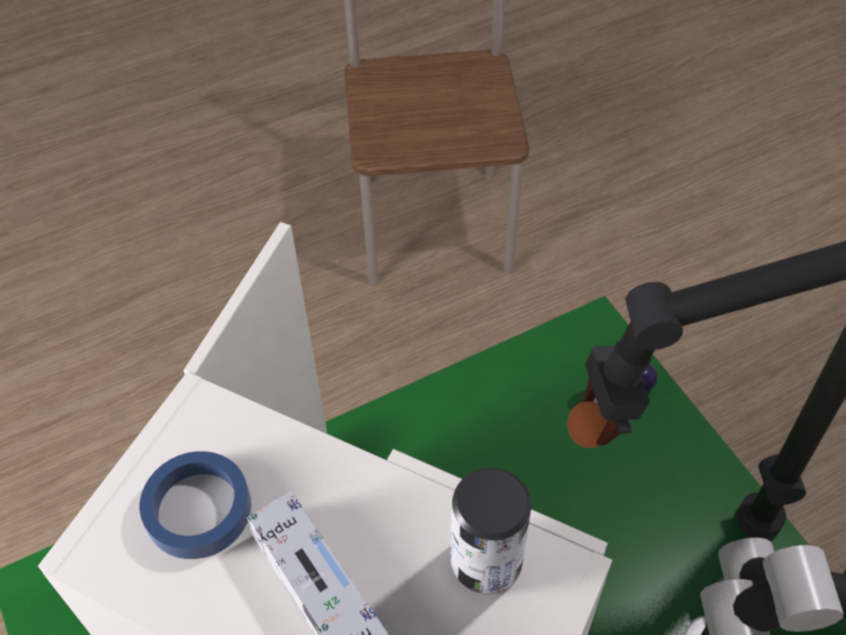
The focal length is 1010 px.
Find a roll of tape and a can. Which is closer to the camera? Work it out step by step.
Roll of tape: pixel (179, 473), depth ≈ 98.0 cm
Can: pixel (489, 529), depth ≈ 82.3 cm
Depths: 82.3 < 98.0
Closer to the camera: can
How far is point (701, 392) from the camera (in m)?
2.601
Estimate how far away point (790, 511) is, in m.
2.397
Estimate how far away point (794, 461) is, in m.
1.518
